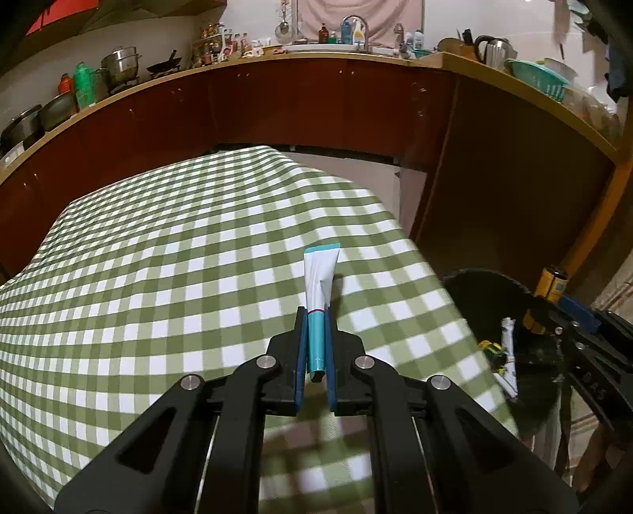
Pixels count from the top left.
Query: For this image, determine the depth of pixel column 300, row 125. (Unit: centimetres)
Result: 156.3cm
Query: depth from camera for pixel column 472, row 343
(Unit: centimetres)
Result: 13.7cm
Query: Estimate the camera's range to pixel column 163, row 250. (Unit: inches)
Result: 7.9in
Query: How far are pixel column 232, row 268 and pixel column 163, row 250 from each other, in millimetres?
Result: 81mm
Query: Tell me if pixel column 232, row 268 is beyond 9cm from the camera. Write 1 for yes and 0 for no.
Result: 1
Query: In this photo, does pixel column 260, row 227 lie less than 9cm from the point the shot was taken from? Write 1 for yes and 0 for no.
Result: 0
